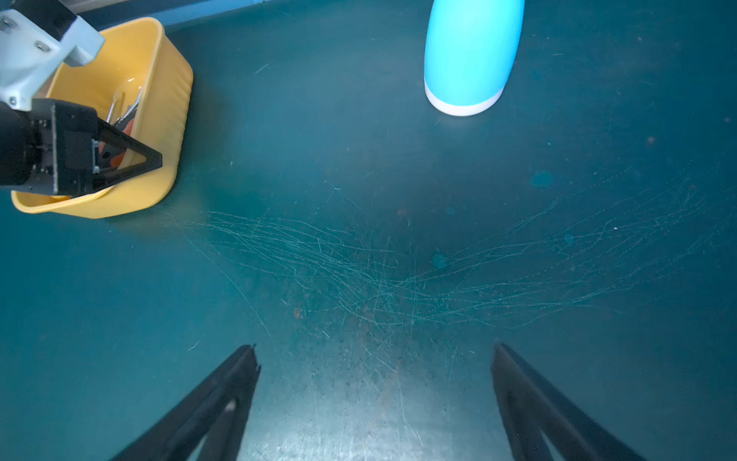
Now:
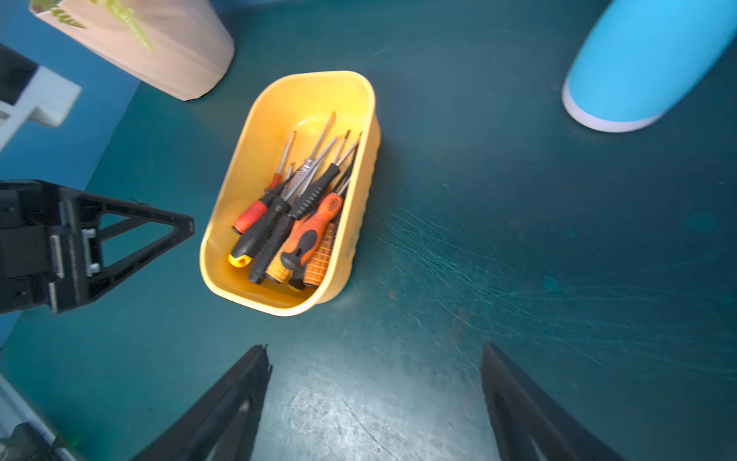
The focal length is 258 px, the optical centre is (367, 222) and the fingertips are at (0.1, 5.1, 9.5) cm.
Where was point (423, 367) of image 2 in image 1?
[336, 381]
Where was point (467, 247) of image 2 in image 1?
[363, 245]
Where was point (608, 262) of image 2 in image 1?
[482, 229]
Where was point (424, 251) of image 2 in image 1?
[324, 259]
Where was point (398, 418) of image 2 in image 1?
[316, 447]
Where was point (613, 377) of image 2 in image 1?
[501, 333]
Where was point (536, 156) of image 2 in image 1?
[412, 146]
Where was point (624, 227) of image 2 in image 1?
[488, 195]
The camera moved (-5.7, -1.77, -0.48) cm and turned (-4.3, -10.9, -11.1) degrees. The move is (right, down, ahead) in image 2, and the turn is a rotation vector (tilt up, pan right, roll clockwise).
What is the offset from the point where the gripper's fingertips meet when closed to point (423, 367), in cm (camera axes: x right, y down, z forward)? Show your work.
In image 1: (336, 381)
Lens distortion: small
Without the rotation = (336, 381) rotated by (4.3, 10.9, 11.1) degrees = (359, 350)
Parallax in x = 359 - 423 = -64 px
Pixels from centre = 359 - 367 = -8 px
Depth = (focal length × move right - pixels from centre × move ahead) / parallax = (258 × (-5.7) - (-8) × (-0.48)) / (-64) = (-1470.6 - 3.84) / (-64) = -1474.44 / (-64) = 23.0 cm
Right of the camera ≈ 5.1 cm
Down from the camera ≈ 12.1 cm
From the fingertips = (right, down, depth) - fingertips = (5.1, 12.1, 23.0) - (0.1, 5.1, 9.5) = (5.0, 7.0, 13.5) cm
Would the fingertips close on that exact spot? no
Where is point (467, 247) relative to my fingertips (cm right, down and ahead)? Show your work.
In image 1: (363, 245)
Lens distortion: small
Without the rotation = (363, 245) rotated by (4.3, 10.9, 11.1) degrees = (410, 229)
Parallax in x = 410 - 467 = -57 px
Pixels from centre = 410 - 367 = 43 px
Depth = (focal length × move right - pixels from centre × move ahead) / parallax = (258 × (-5.7) - 43 × (-0.48)) / (-57) = (-1470.6 - (-20.64)) / (-57) = -1449.96 / (-57) = 25.4 cm
Right of the camera ≈ 9.8 cm
Down from the camera ≈ 2.3 cm
From the fingertips = (right, down, depth) - fingertips = (9.8, 2.3, 25.4) - (0.1, 5.1, 9.5) = (9.7, -2.8, 15.9) cm
Would the fingertips close on that exact spot? no
